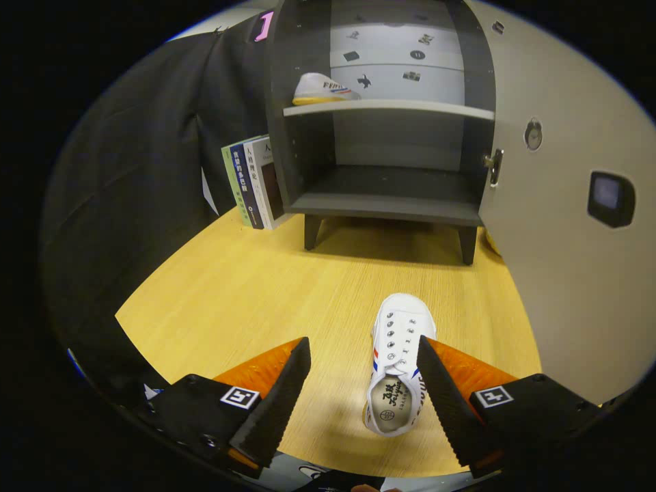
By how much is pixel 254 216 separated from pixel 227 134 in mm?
420

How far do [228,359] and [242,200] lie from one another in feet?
1.323

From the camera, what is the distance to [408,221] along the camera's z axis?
49.7 cm

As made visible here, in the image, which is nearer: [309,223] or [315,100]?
[315,100]

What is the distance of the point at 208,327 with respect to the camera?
1.033 feet

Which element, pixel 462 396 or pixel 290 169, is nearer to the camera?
pixel 462 396

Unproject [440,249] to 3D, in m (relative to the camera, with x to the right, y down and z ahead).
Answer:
(0.215, 0.007, 0.393)

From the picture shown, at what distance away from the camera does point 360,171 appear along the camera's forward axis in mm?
514

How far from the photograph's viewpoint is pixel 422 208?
1.054ft

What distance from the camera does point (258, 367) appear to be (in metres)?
0.099

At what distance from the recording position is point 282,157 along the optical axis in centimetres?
33.3

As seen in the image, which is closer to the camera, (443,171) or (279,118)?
(279,118)

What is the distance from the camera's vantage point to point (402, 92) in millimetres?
397

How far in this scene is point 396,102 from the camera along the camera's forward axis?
23.4 centimetres

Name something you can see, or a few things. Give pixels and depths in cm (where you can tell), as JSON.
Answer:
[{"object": "door", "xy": [581, 260]}, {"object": "table", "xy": [253, 294], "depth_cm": 36.8}]

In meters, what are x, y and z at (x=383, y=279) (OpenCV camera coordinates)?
(0.089, 0.063, 0.352)

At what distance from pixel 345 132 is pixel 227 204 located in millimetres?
547

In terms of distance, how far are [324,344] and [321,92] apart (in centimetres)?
42.8
